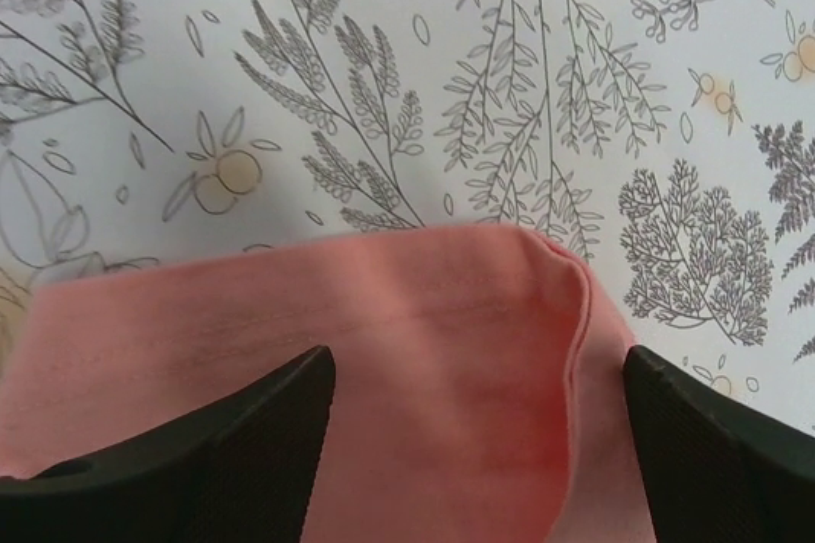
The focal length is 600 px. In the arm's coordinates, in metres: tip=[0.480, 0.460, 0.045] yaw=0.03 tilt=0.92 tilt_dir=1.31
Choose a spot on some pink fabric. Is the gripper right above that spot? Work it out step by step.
Pink fabric: at (479, 511)
Spot straight below the gripper: (460, 352)
Gap right in the picture: about 0.006 m
Gap up in the picture: about -0.043 m
Picture right, in the arm's axes = (cos(yaw), sin(yaw)) = (cos(0.03), sin(0.03)) = (1.000, 0.030)
Picture up, in the arm's axes = (-sin(yaw), cos(yaw)) = (-0.030, 1.000)
Move = gap right * picture right + gap up * picture up = 0.006 * (1.000, 0.030) + (-0.043) * (-0.030, 1.000) = (0.007, -0.043) m
Target = tip + move = (0.480, 0.460) + (0.007, -0.043) = (0.487, 0.417) m
Distance to move = sqrt(0.007^2 + (-0.043)^2) = 0.044 m
Lined up (within 0.02 m)? 0.044 >= 0.02, so no
